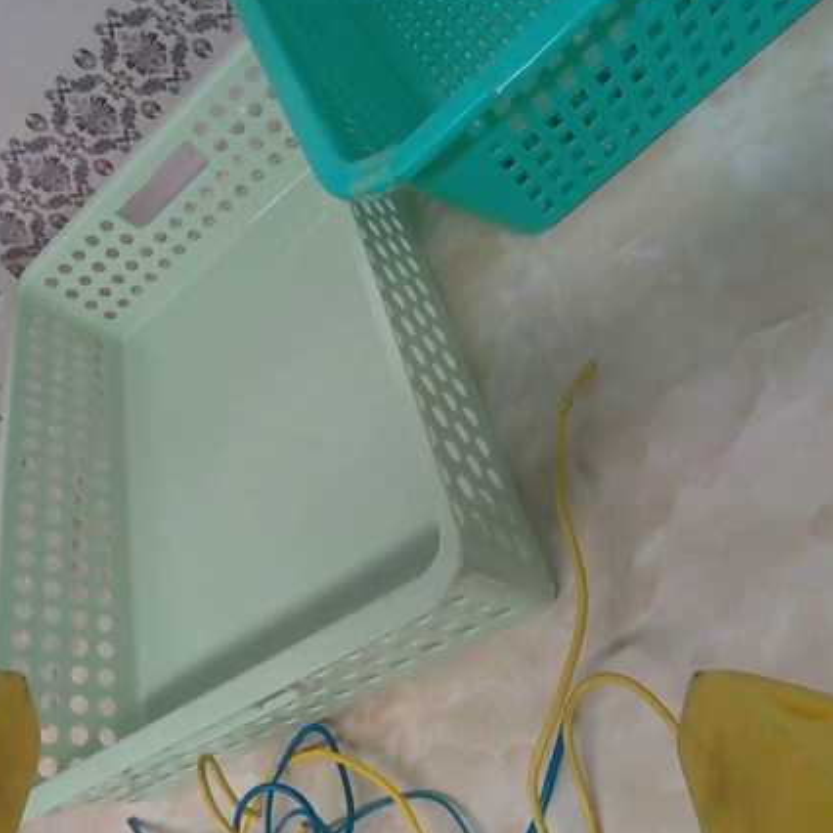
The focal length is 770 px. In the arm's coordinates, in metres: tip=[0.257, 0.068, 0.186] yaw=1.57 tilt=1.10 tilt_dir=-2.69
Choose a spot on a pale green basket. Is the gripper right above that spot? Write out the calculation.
Pale green basket: pixel (261, 513)
Where the gripper would land: (772, 769)
Gap right in the image ~ -0.209 m
Gap up in the image ~ 0.126 m
Image right, in the arm's axes = (cos(yaw), sin(yaw)) = (cos(1.57), sin(1.57)) = (0.001, 1.000)
Image up, in the arm's axes = (-sin(yaw), cos(yaw)) = (-1.000, 0.001)
Move = gap right * image right + gap up * image up = -0.209 * (0.001, 1.000) + 0.126 * (-1.000, 0.001) = (-0.126, -0.209) m
Goal = tip + move = (0.257, 0.068) + (-0.126, -0.209) = (0.131, -0.141) m
Distance to move = sqrt((-0.126)**2 + (-0.209)**2) = 0.244 m
Lined up (within 0.02 m)? 0.244 >= 0.02, so no
